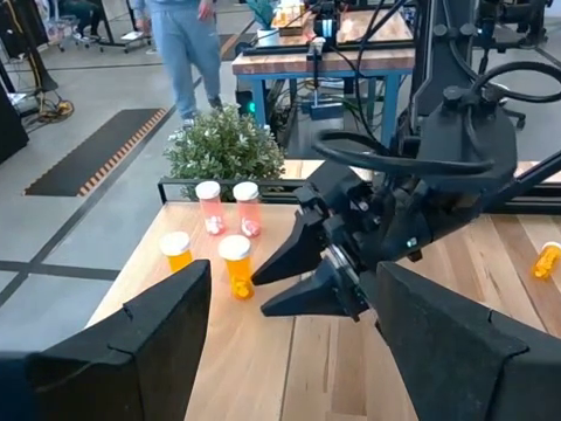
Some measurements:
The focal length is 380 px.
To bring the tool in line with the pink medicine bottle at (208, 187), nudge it left.
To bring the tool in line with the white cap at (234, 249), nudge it left.
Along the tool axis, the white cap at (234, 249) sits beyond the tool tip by 0.205 m.
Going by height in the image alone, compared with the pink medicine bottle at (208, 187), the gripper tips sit lower.
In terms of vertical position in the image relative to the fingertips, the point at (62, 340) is further down.
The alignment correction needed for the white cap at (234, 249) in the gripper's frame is 0.039 m left and 0.088 m down.
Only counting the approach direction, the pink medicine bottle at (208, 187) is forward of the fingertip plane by 0.311 m.
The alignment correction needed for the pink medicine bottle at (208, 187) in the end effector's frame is 0.076 m left and 0.062 m down.
